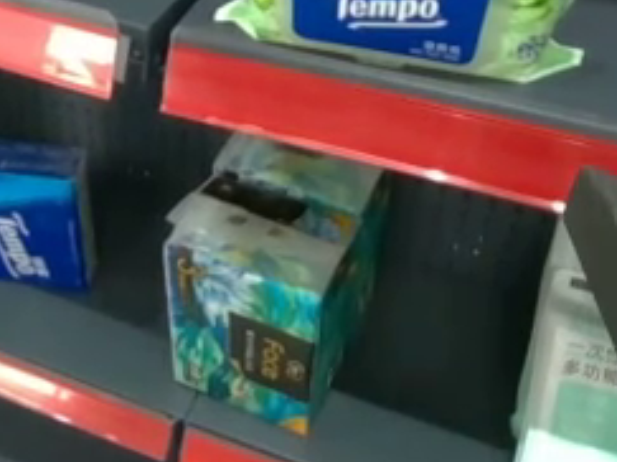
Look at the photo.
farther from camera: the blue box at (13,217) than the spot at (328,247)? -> yes
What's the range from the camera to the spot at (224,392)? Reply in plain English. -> 68.5cm or so.
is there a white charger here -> no
